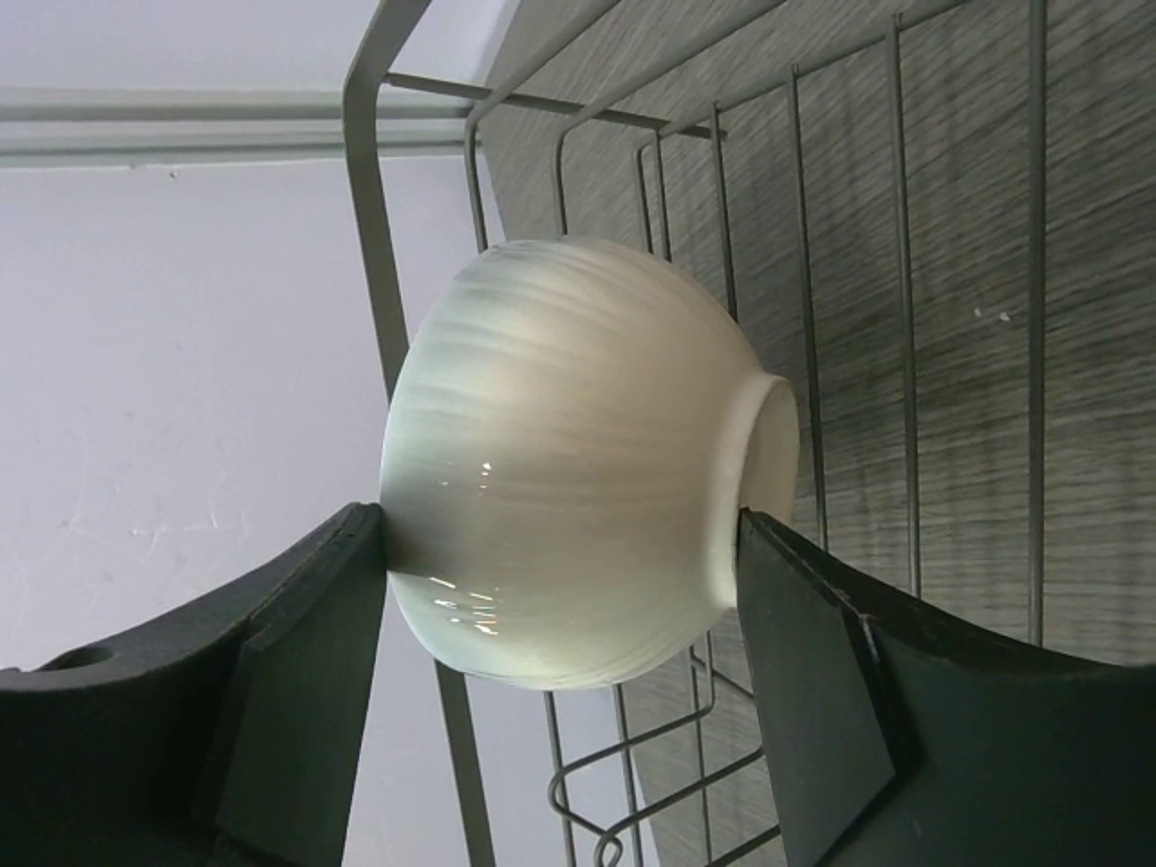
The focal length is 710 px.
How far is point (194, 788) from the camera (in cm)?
6.9
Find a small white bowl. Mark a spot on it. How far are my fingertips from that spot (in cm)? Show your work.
Where the fingertips would meet: pixel (563, 524), depth ~ 14.9 cm
Small white bowl: pixel (587, 423), depth ~ 12.3 cm
Forward = object depth - fingertip depth = 12.3 - 14.9 = -2.6 cm
Right of the fingertips ~ 0.5 cm
Down from the fingertips ~ -2.1 cm
Total distance = sqrt(forward**2 + right**2 + down**2) = sqrt((-2.6)**2 + 0.5**2 + (-2.1)**2) = 3.4 cm
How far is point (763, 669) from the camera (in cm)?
12.7
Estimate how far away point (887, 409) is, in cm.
19.4
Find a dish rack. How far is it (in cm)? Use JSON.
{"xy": [604, 112], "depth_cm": 21.9}
